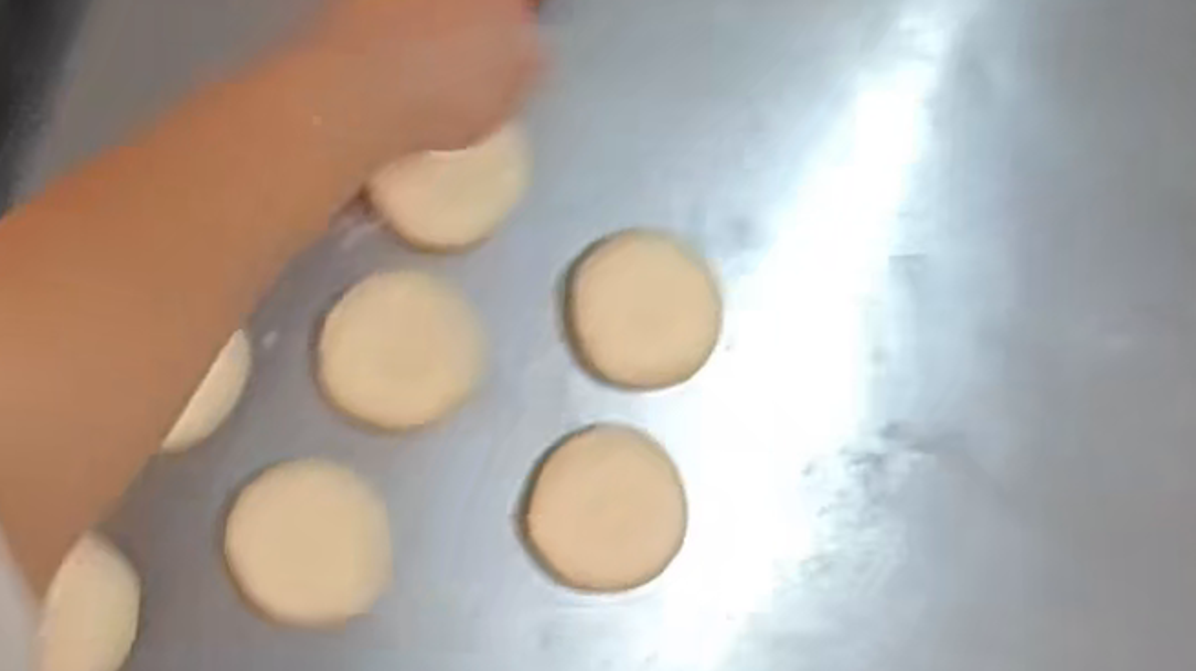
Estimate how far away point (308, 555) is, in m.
0.55
